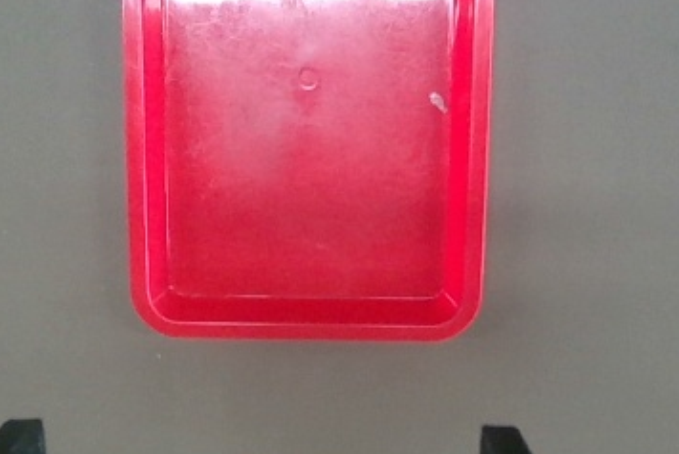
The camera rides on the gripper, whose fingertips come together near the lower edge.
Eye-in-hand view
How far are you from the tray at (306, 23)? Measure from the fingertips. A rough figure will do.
43 centimeters

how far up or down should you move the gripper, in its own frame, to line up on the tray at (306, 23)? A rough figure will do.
up: 12 centimeters

